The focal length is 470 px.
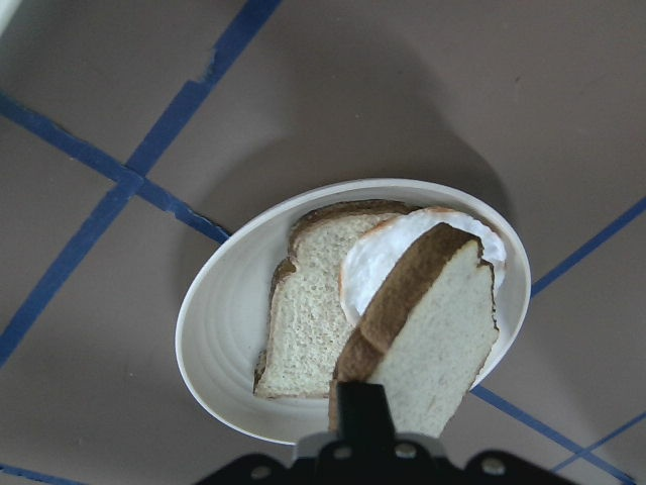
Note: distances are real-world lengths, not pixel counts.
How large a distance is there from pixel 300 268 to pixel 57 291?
4.97 inches

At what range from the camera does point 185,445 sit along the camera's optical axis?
1.102ft

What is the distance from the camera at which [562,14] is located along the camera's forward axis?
0.206 meters

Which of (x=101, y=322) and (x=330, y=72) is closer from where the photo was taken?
(x=330, y=72)

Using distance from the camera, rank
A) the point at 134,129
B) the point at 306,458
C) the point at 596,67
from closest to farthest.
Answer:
1. the point at 306,458
2. the point at 134,129
3. the point at 596,67

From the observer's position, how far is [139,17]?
17.7 centimetres

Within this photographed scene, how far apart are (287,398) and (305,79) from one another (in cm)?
20.3

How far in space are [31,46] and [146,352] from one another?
171 millimetres

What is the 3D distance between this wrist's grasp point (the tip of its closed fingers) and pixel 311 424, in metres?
0.168

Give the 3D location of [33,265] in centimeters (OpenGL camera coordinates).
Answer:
(-14.3, -1.1, -23.0)

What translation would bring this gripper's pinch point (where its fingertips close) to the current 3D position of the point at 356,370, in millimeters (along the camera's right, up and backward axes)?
(-1, 15, 3)

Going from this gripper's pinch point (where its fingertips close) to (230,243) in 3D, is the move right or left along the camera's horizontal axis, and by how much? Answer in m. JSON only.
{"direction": "left", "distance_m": 0.054}

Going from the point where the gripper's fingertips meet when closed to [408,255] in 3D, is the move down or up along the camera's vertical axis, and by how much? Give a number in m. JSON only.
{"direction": "up", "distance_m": 0.053}

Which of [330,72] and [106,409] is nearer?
[330,72]

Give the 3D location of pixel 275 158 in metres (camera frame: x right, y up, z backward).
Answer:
(-0.023, 0.039, -0.220)

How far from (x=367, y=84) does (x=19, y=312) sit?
211 mm

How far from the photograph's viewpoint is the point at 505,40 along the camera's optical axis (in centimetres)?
20.8

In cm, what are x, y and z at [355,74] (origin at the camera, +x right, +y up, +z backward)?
(1.3, 7.3, -20.4)

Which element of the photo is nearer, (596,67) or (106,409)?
(596,67)

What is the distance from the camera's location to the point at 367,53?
200mm

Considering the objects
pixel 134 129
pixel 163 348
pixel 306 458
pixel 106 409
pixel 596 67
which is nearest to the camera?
pixel 306 458

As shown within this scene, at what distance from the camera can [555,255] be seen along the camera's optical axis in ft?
0.954

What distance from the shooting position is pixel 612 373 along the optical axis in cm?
38.3

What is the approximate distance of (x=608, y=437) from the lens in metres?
0.449

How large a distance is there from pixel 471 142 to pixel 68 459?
331mm

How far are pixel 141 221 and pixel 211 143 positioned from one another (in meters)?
0.053

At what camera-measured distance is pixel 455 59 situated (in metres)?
0.208
